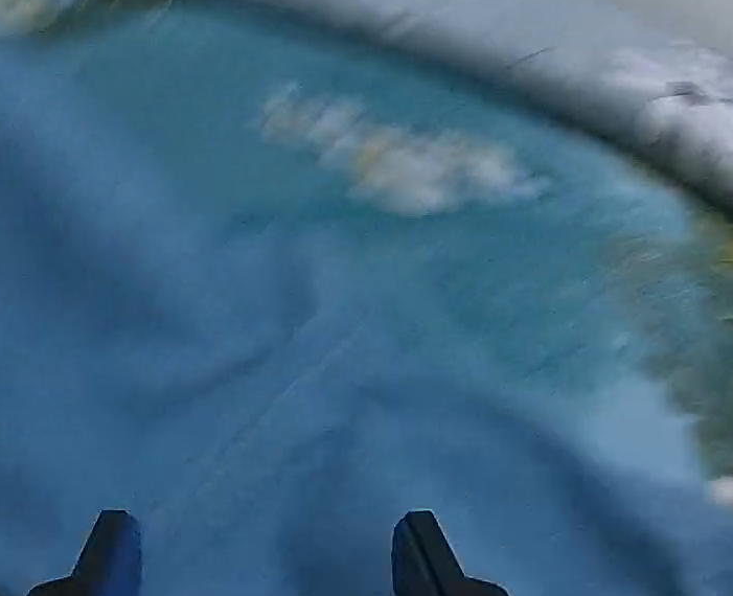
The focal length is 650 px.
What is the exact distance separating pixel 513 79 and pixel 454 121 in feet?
0.405

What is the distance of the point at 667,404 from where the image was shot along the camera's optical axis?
0.323m

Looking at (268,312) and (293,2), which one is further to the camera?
(293,2)

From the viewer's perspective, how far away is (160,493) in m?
0.199

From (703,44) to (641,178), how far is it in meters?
1.322

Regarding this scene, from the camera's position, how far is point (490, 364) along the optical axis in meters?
0.303

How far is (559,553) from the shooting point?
0.731ft

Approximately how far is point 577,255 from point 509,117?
22.5 centimetres

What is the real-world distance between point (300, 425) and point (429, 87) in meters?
0.442

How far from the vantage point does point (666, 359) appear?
14.07 inches

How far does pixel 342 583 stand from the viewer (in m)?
0.193

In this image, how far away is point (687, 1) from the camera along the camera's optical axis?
1.482 m

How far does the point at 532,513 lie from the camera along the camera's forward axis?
0.234 metres

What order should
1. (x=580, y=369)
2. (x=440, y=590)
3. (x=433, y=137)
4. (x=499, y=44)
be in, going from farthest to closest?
(x=499, y=44), (x=433, y=137), (x=580, y=369), (x=440, y=590)

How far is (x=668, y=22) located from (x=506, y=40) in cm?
127.7

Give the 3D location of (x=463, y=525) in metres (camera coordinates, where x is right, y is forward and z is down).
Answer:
(0.037, 0.223, 0.082)

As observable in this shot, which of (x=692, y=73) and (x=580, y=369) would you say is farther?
(x=692, y=73)

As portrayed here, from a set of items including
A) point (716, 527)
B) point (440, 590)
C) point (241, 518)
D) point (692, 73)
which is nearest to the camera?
point (440, 590)

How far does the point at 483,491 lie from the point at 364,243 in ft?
0.536

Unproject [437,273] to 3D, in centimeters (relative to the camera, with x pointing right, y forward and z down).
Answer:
(3.9, 35.1, -1.4)

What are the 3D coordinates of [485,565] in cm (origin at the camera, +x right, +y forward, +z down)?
(4.5, 21.2, 9.3)

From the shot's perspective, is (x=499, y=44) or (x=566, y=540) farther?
(x=499, y=44)

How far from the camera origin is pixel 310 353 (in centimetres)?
27.0
